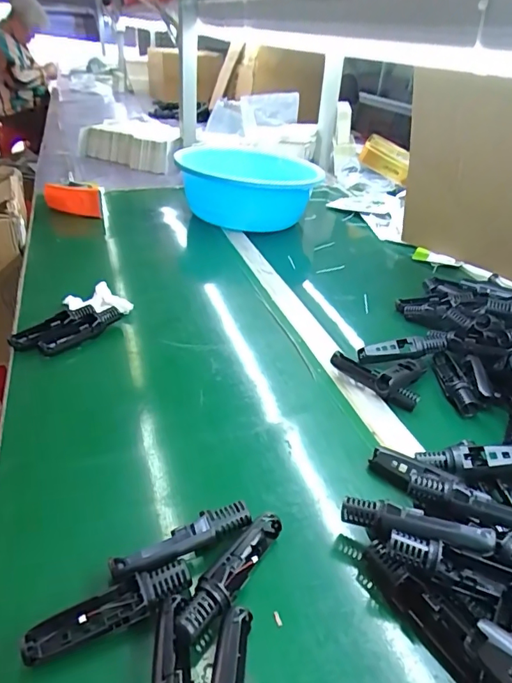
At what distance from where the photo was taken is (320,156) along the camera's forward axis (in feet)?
4.838

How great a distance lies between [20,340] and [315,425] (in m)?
0.421

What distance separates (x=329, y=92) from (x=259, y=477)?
1201 millimetres

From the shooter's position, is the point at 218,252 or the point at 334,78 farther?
the point at 334,78

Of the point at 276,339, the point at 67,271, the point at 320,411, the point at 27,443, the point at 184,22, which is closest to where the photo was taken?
the point at 27,443

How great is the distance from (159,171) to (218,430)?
1.141 metres

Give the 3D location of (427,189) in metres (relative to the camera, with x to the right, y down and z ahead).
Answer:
(0.359, -0.317, 0.994)

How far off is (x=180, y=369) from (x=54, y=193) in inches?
28.37

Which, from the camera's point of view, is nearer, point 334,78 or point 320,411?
point 320,411

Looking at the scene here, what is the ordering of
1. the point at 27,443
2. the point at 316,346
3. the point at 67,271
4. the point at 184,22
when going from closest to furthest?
1. the point at 27,443
2. the point at 316,346
3. the point at 184,22
4. the point at 67,271

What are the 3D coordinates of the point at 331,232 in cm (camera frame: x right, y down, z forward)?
(23.3, -34.0, 147.5)

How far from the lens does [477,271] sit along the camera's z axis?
3.285 feet

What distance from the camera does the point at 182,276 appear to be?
3.488 ft

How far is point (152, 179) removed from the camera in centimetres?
146.5

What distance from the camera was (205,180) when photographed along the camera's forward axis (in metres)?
1.021

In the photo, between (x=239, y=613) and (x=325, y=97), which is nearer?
(x=239, y=613)

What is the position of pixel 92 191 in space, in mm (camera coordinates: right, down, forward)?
(-368, -337, 1070)

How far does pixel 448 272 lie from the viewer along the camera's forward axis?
99.8 cm

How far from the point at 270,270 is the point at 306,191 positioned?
24.4 cm

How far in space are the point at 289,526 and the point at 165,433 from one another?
179 mm

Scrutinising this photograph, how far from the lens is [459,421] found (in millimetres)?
603

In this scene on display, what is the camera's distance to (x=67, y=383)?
1.988 feet

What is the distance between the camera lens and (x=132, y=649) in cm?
35.4
